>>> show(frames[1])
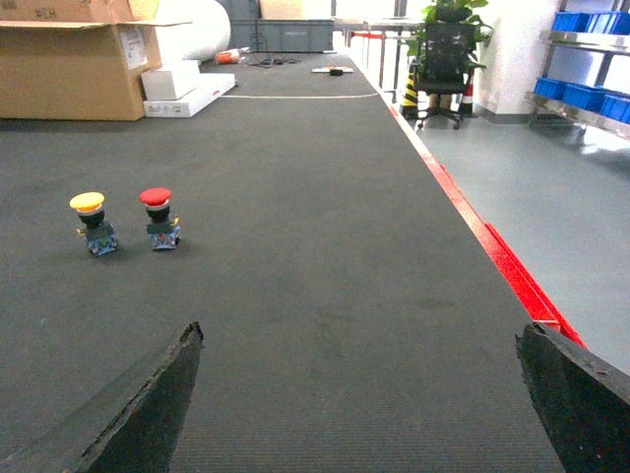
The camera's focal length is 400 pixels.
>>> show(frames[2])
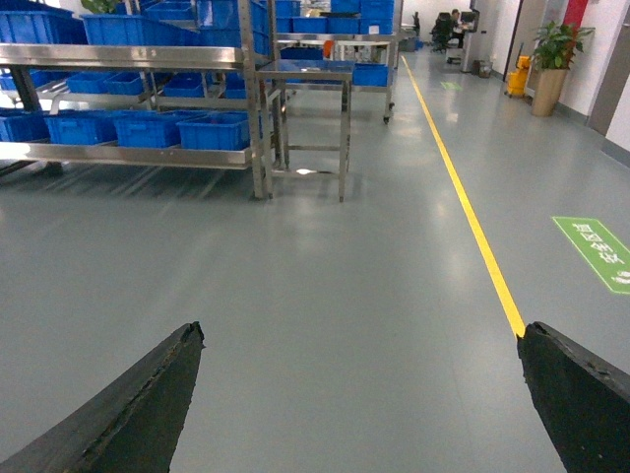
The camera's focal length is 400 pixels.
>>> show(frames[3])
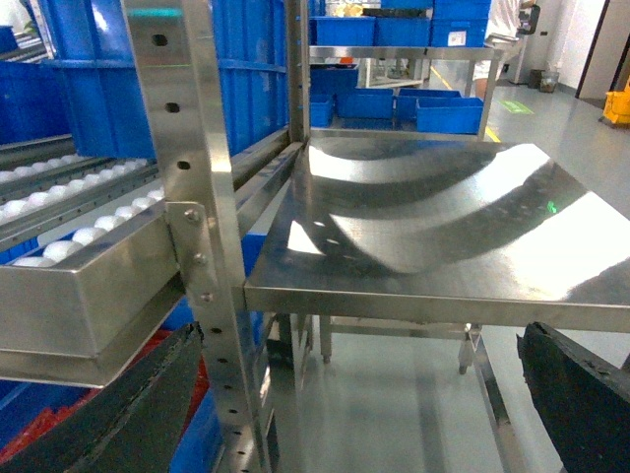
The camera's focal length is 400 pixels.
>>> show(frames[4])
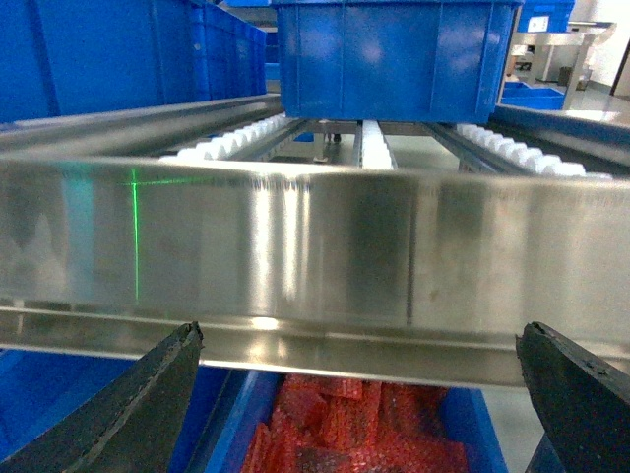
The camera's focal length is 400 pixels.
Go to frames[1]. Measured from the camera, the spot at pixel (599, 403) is 7 centimetres away.
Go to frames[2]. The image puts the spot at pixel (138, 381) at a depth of 8 centimetres.
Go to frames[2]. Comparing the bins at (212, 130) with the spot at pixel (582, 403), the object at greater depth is the bins at (212, 130).
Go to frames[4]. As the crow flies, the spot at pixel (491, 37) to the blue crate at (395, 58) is 14 centimetres.
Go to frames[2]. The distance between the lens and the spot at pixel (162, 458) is 8 centimetres.
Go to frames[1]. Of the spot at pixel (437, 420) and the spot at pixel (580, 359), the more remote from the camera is the spot at pixel (437, 420).
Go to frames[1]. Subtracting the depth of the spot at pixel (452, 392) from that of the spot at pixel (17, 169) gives 46 centimetres.
